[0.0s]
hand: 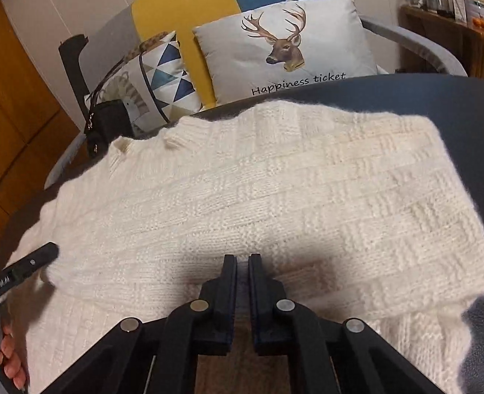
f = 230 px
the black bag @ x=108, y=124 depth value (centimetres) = 61.5
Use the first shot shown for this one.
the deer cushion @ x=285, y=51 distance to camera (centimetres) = 51.2
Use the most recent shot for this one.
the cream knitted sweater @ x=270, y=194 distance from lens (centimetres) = 13.5
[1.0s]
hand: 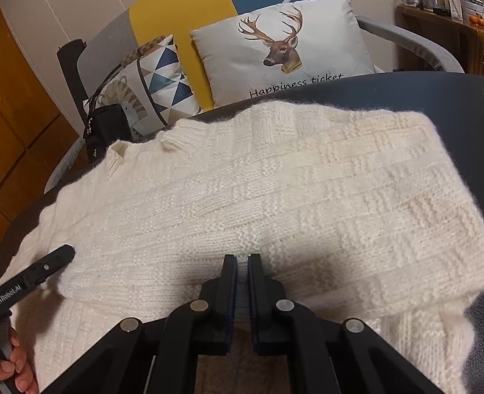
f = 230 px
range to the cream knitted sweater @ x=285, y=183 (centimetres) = 13.5
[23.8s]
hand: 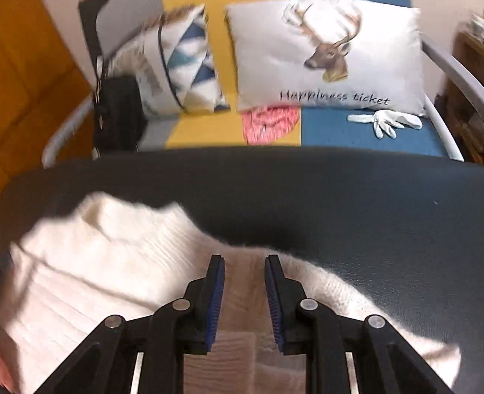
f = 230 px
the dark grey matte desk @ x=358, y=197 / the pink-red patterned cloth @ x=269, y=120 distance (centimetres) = 41.2
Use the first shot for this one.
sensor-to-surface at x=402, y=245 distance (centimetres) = 8.6
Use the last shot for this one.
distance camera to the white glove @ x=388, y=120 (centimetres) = 41.2
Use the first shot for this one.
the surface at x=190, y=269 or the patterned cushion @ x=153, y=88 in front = surface at x=190, y=269
